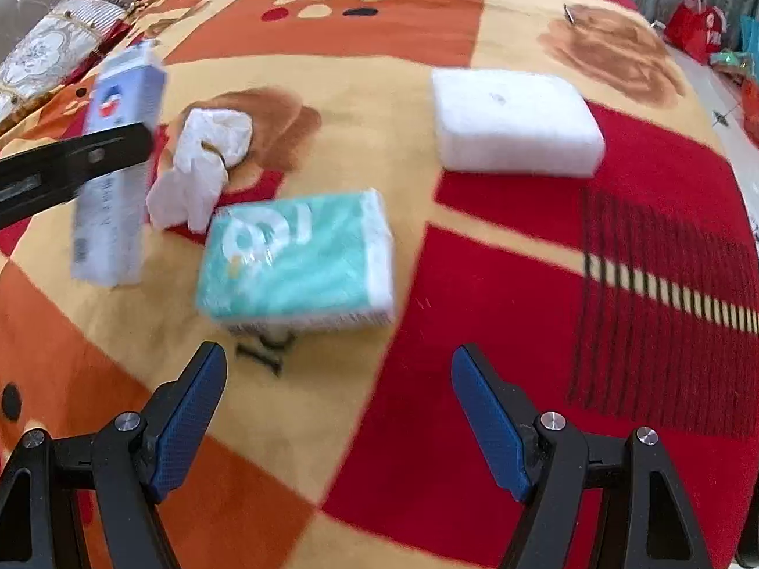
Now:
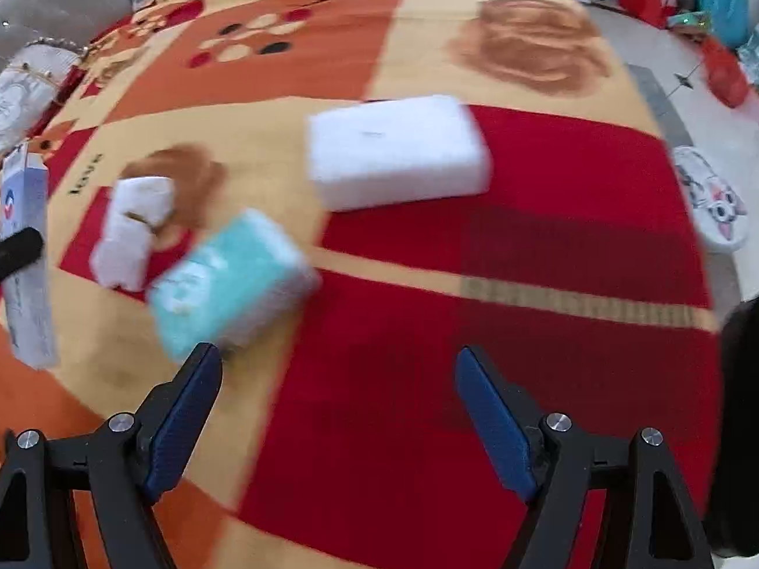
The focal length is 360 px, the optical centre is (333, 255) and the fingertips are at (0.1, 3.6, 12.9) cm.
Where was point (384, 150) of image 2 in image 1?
[511, 114]
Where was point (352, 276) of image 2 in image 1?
[472, 238]
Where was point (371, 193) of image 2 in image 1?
[495, 155]
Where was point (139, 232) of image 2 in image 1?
[214, 165]
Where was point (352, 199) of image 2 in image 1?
[475, 158]
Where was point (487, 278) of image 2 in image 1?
[606, 260]
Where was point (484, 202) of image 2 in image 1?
[593, 187]
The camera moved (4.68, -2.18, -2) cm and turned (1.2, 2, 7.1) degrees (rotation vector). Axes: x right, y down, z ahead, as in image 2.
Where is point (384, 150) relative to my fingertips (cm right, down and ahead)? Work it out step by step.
Match in image 1: (511, 114)
Lens distortion: too large to triangulate
Depth: about 17.1 cm
Right of the camera: about 2.5 cm
Down from the camera: about -5.2 cm
From the fingertips = (right, down, depth) - fingertips = (2.5, -5.2, 17.1) - (0.1, 3.6, 12.9) = (2.4, -8.8, 4.2) cm
Is that point where the fingertips would close? no
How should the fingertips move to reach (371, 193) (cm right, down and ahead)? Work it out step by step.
Match in image 1: (495, 155)
Lens distortion: too large to triangulate
Depth: about 17.7 cm
Right of the camera = (x - centre x) * depth / focal length = (371 - 333) * 17.7 / 360 = 1.9 cm
Down from the camera = (y - centre y) * depth / focal length = (193 - 255) * 17.7 / 360 = -3.0 cm
From the fingertips = (right, down, depth) - fingertips = (1.9, -3.0, 17.7) - (0.1, 3.6, 12.9) = (1.8, -6.6, 4.8) cm
Is that point where the fingertips would close? no
